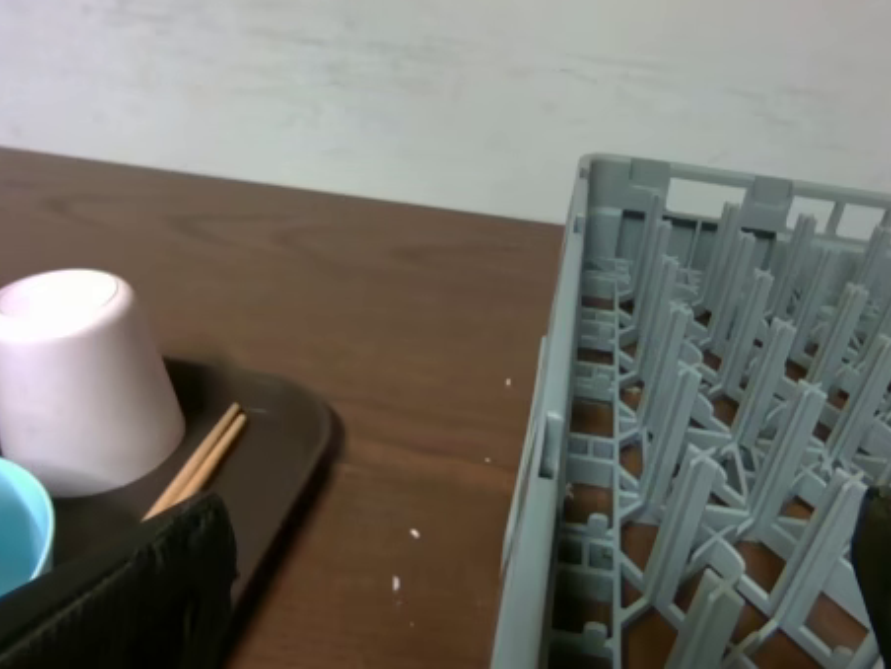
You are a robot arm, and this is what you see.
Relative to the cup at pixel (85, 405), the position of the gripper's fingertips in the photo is lower.
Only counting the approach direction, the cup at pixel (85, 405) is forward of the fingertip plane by 15.5 cm.
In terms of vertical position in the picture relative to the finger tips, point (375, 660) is further down.
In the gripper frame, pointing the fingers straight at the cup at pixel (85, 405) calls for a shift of 18.9 cm left and 7.7 cm down.
